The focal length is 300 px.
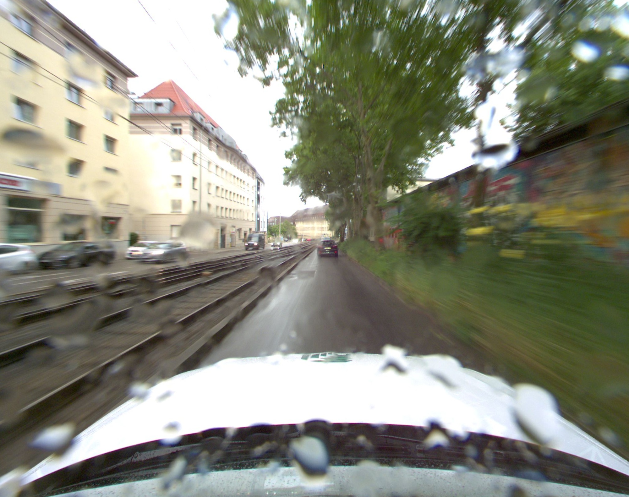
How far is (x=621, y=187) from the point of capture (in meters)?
6.57

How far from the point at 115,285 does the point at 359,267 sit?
33.1 ft

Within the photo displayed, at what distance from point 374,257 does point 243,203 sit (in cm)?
5076

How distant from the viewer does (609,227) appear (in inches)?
270

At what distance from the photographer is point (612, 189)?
675 centimetres

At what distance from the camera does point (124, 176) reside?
29172 millimetres

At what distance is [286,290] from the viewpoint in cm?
860

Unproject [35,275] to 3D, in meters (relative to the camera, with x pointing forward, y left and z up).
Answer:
(13.66, 12.16, -1.14)

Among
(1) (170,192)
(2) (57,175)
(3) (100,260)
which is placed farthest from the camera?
(1) (170,192)

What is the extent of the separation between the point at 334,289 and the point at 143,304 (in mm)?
4734

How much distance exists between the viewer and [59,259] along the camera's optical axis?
16834mm

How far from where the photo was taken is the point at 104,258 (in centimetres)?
2000

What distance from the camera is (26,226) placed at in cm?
4938

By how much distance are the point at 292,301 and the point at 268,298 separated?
0.73 metres

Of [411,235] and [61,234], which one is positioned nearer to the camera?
[411,235]

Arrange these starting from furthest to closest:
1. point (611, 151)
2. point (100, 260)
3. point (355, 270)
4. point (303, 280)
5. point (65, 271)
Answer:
point (100, 260)
point (65, 271)
point (355, 270)
point (303, 280)
point (611, 151)

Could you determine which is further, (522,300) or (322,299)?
(322,299)

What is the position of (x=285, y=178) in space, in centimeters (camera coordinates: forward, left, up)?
(5363, 506, 1218)

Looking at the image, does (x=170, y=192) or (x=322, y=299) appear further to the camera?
(x=170, y=192)

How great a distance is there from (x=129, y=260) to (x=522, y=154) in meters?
25.7

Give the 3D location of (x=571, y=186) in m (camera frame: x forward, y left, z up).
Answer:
(7.94, -6.87, 1.64)

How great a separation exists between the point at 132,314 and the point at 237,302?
6.65 feet

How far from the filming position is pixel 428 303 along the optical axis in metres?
5.80
